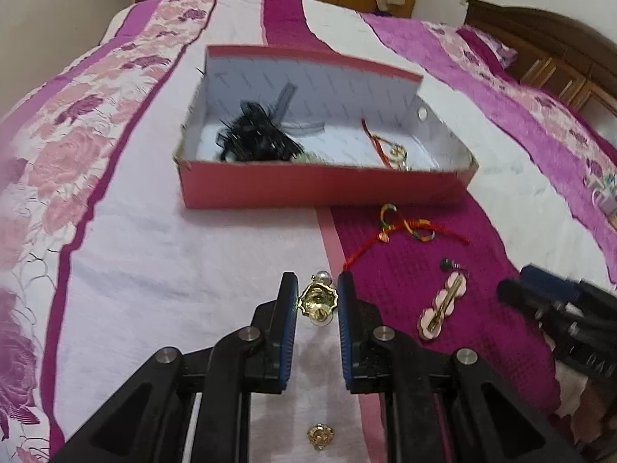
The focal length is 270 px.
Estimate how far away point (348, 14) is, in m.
0.973
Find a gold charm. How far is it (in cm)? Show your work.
Pixel: (318, 299)
Edges: (309, 318), (332, 282)
Apparent size = sqrt((332 - 309)^2 + (318 - 282)^2) = 43 px
Real size: about 2.0 cm
Depth = focal length * real size / apparent size = 270 * 2.0 / 43 = 12.6 cm
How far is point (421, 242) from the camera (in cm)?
21.2
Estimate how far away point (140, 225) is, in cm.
17.3
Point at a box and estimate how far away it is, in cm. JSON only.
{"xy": [340, 90], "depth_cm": 30.7}
